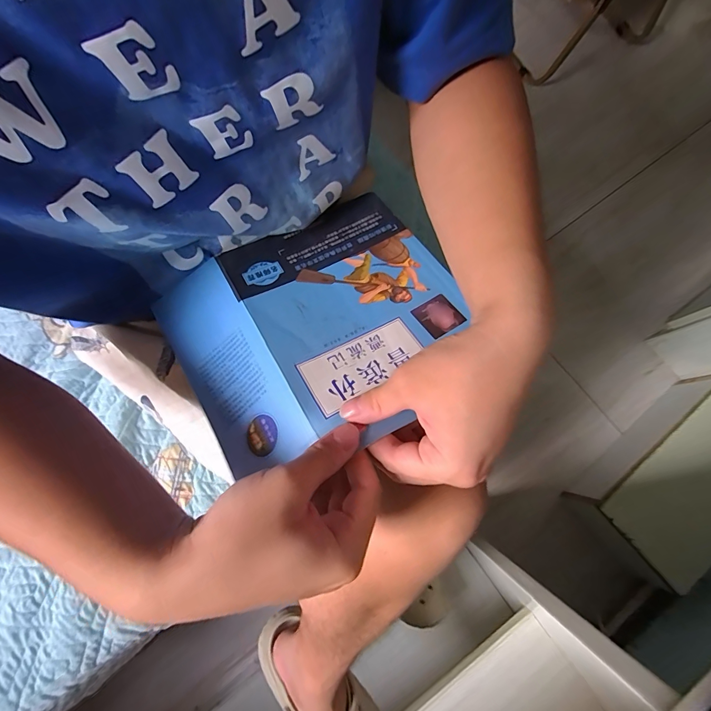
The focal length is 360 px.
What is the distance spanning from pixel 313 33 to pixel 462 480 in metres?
0.257

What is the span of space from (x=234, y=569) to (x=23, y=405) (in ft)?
0.561

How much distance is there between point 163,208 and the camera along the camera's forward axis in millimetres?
240

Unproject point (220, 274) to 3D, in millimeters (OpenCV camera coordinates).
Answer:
(-120, -72, 320)

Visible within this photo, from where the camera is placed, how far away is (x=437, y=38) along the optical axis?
225 mm

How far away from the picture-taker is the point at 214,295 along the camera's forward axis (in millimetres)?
319

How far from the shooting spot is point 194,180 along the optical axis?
0.242 meters

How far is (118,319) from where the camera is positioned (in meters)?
0.339

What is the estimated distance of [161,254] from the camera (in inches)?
12.42

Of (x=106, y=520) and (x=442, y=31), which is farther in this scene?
(x=442, y=31)

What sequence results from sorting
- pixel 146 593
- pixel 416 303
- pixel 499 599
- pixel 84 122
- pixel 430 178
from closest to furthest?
pixel 146 593
pixel 84 122
pixel 430 178
pixel 416 303
pixel 499 599

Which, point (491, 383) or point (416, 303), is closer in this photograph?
point (491, 383)

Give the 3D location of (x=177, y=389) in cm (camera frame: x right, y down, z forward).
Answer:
(-15.9, 3.0, 32.2)

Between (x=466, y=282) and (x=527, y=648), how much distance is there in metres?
0.676

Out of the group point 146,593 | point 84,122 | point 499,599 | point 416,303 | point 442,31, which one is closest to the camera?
point 146,593

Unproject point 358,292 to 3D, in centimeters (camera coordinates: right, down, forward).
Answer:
(0.3, -5.4, 30.7)

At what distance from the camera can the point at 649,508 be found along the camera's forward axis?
0.880 metres

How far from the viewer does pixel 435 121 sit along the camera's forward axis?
10.58 inches

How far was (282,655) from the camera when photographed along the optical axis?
0.509 metres

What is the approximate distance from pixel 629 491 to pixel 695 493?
12.8 cm

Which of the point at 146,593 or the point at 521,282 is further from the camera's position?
the point at 521,282

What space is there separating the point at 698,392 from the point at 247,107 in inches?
43.26

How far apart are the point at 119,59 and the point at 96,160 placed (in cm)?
5.5
